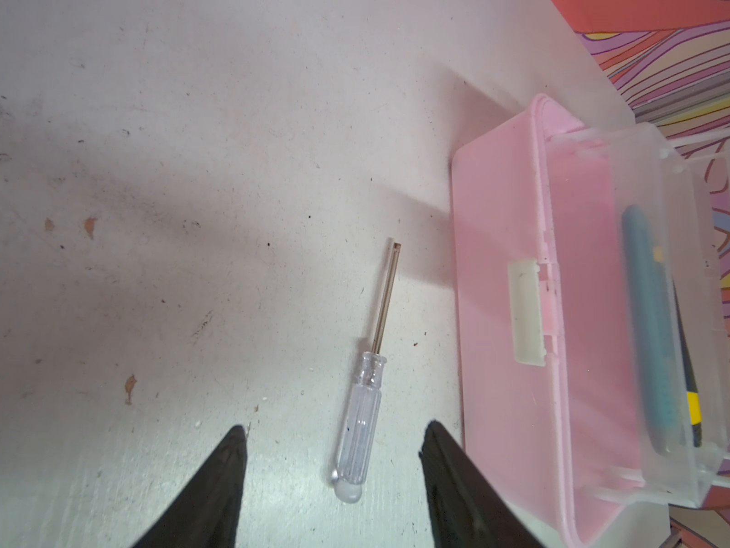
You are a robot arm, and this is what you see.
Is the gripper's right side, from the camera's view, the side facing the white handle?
Yes.
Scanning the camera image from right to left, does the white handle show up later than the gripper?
No.
